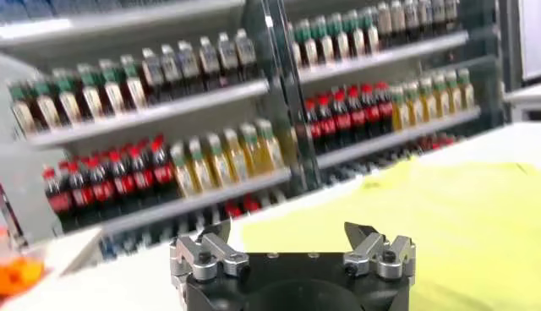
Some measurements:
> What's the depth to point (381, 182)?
0.488 meters
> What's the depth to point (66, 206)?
0.746 meters
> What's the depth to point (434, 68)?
1.283 meters
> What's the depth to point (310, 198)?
0.487 meters
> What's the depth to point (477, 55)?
1.215 meters
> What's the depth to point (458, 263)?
0.287 meters
